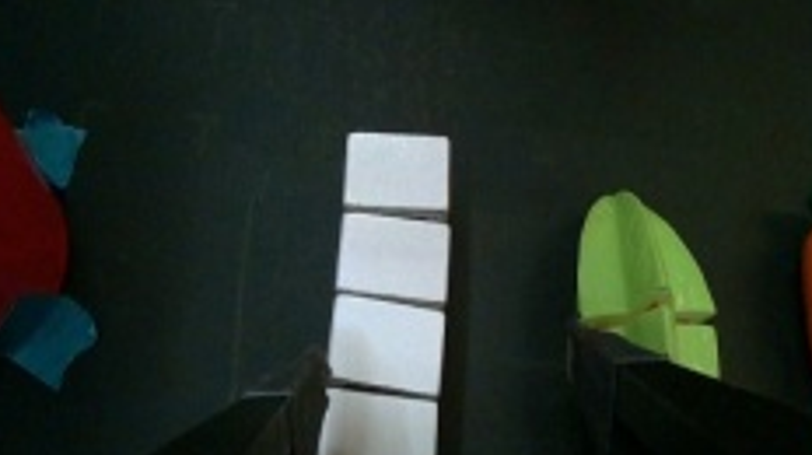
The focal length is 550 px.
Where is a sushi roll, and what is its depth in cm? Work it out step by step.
Position in the image: (386, 309)
Edges: (336, 308), (444, 315)
Apparent size = √((444 − 336)² + (315 − 308)²) = 108 px
Physical size ≈ 3.3 cm
Distance from the camera = focal length × physical size ÷ apparent size = 550 × 3.3 ÷ 108 = 16.8 cm
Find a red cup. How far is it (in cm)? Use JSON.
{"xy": [19, 211], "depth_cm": 15.9}
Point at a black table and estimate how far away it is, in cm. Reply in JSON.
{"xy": [519, 36], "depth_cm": 22.4}
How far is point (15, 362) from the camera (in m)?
0.183
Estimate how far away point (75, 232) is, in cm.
19.5
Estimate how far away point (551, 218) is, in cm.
21.0
